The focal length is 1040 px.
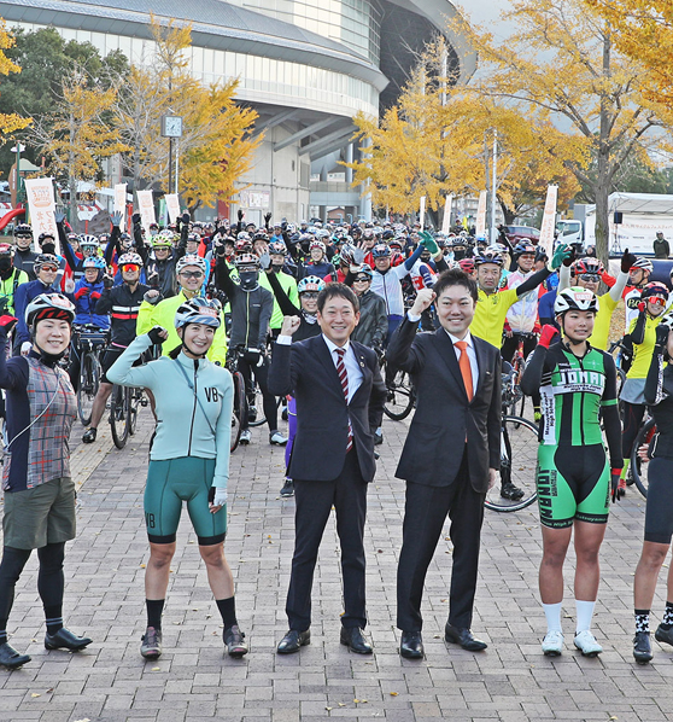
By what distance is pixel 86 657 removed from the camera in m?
5.81

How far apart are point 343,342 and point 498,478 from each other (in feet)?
14.4

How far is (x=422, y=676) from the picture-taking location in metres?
5.60

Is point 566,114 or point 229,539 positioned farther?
point 566,114

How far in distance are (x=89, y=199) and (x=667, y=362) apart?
47.7 meters

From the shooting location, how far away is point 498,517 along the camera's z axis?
9.09 metres

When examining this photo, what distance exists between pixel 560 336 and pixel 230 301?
597 cm

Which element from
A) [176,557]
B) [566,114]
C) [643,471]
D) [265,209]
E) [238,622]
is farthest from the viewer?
[265,209]

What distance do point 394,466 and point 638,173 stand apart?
60362 mm

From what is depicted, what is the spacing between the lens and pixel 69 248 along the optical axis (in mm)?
14403

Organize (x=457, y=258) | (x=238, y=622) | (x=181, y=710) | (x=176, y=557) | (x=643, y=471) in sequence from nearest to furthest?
(x=181, y=710), (x=238, y=622), (x=176, y=557), (x=643, y=471), (x=457, y=258)

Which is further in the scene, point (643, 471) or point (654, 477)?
point (643, 471)

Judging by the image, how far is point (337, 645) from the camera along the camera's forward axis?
6.06 meters

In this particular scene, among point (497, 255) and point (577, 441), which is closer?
point (577, 441)

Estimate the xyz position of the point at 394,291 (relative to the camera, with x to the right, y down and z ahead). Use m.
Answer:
(0.74, -0.88, 13.11)

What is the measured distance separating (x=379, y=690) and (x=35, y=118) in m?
46.2

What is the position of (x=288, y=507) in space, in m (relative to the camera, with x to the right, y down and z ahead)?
(-0.42, 1.29, 9.18)

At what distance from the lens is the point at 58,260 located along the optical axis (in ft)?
37.8

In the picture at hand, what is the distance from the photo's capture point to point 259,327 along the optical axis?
11.7m

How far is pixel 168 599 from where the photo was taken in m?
6.78

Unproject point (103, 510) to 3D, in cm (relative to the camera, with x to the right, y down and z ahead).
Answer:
(-199, 127, 896)

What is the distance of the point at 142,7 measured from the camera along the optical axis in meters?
72.1

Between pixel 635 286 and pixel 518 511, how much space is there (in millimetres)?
3070
